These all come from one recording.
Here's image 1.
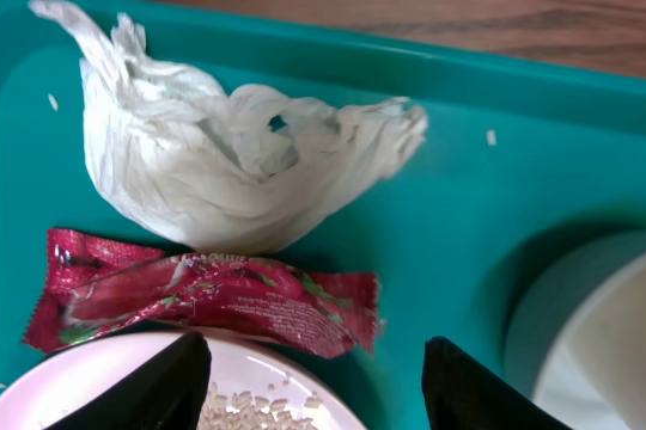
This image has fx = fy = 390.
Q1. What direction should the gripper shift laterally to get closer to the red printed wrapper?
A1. Left.

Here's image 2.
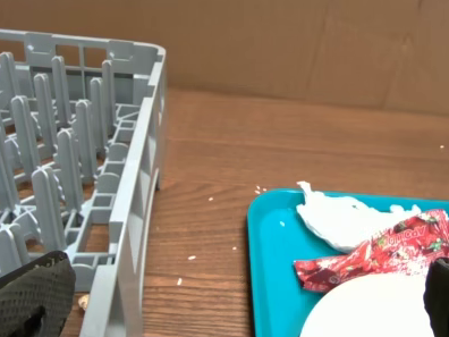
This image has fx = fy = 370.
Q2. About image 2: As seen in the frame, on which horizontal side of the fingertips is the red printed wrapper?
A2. Right.

